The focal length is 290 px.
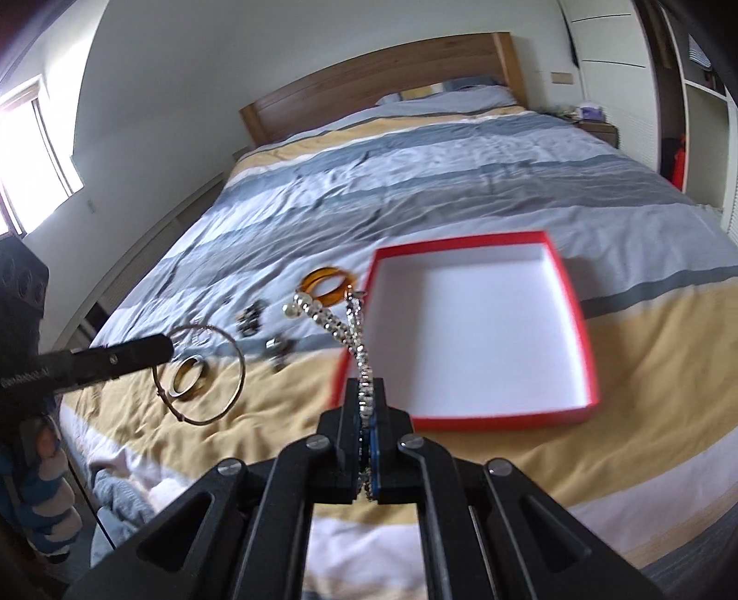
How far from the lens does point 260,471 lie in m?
0.066

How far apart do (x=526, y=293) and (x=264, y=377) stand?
30.3 centimetres

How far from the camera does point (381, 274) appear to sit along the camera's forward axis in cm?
34.8

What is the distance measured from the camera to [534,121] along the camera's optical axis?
802 mm

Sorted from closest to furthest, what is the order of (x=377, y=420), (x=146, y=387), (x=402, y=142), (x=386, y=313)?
(x=377, y=420) → (x=386, y=313) → (x=146, y=387) → (x=402, y=142)

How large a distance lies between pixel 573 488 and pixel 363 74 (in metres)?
1.972

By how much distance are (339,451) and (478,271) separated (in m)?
0.286

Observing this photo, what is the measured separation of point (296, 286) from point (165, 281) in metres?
0.563

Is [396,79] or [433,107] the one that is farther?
[396,79]

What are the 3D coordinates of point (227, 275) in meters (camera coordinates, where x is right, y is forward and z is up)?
(-0.293, 0.540, 0.054)

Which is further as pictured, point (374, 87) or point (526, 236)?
point (374, 87)

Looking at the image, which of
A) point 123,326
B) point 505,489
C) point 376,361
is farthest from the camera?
point 123,326

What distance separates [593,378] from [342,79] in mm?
1937

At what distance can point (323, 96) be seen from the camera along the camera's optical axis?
1486 millimetres

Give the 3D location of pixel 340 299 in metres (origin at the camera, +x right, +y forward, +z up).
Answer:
(-0.036, 0.366, 0.000)

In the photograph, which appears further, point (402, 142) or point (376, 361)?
point (402, 142)

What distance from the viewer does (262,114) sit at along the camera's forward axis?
5.237ft

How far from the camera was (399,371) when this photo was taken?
0.855ft

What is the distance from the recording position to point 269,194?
3.119ft

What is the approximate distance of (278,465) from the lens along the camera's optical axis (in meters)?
0.064

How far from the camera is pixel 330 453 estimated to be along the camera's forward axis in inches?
2.90

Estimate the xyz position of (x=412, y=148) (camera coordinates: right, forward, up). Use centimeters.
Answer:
(14.1, 83.1, 49.7)

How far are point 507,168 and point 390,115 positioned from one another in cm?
101.1
